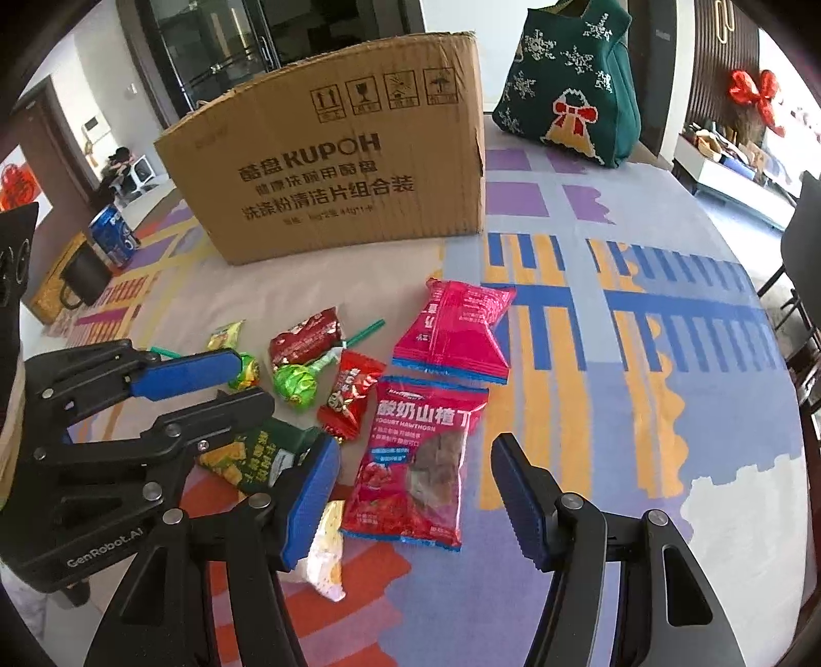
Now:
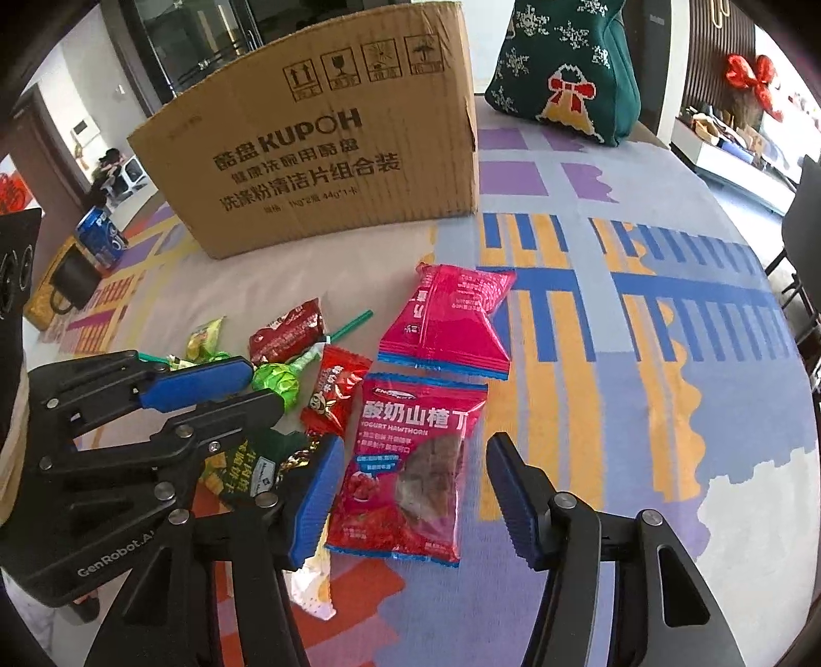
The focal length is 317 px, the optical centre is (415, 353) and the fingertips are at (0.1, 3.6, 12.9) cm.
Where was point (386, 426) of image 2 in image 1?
[398, 422]
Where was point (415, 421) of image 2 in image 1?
[424, 419]
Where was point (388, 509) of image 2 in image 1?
[398, 496]
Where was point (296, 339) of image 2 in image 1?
[315, 344]
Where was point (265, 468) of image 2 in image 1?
[284, 459]
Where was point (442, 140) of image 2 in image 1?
[453, 166]
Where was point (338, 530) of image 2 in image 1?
[351, 516]
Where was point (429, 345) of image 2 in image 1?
[438, 352]
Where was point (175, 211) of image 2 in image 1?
[195, 216]
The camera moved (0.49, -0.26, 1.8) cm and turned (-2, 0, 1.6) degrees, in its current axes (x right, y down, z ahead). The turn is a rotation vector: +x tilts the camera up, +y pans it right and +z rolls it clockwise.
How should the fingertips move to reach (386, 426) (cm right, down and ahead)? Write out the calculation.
In image 1: (398, 422)
Lens distortion: small
Without the rotation = (398, 422) rotated by (2, 0, -1.6) degrees = (400, 411)
Shift in y = 411 - 426 = -15 px
Pixels from centre = 411 - 353 = 58 px
Depth = (focal length × move down - pixels from centre × move ahead) / shift = (317 × (-0.26) - 58 × 1.8) / (-15) = (-82.42 - 104.4) / (-15) = -186.82 / (-15) = 12.5 cm
Right of the camera = (x - centre x) × depth / focal length = (386 - 415) × 12.5 / 317 = -1.1 cm
Down from the camera = (y - centre y) × depth / focal length = (426 - 353) × 12.5 / 317 = 2.9 cm
From the fingertips = (right, down, depth) - fingertips = (-1.1, 2.9, 12.5) - (0.1, 3.6, 12.9) = (-1.2, -0.7, -0.4) cm
If I closed now, would that point be between the fingertips? yes
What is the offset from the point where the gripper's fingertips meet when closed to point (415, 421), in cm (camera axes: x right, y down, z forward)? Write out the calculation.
In image 1: (424, 419)
Lens distortion: small
Without the rotation = (424, 419) rotated by (2, 0, -1.6) degrees = (426, 407)
Shift in y = 407 - 421 = -14 px
Pixels from centre = 407 - 353 = 54 px
Depth = (focal length × move down - pixels from centre × move ahead) / shift = (317 × (-0.26) - 54 × 1.8) / (-14) = (-82.42 - 97.2) / (-14) = -179.62 / (-14) = 12.8 cm
Right of the camera = (x - centre x) × depth / focal length = (415 - 415) × 12.8 / 317 = 0.0 cm
Down from the camera = (y - centre y) × depth / focal length = (421 - 353) × 12.8 / 317 = 2.7 cm
From the fingertips = (right, down, depth) - fingertips = (0.0, 2.7, 12.8) - (0.1, 3.6, 12.9) = (-0.1, -0.9, -0.1) cm
If I closed now, would that point be between the fingertips? yes
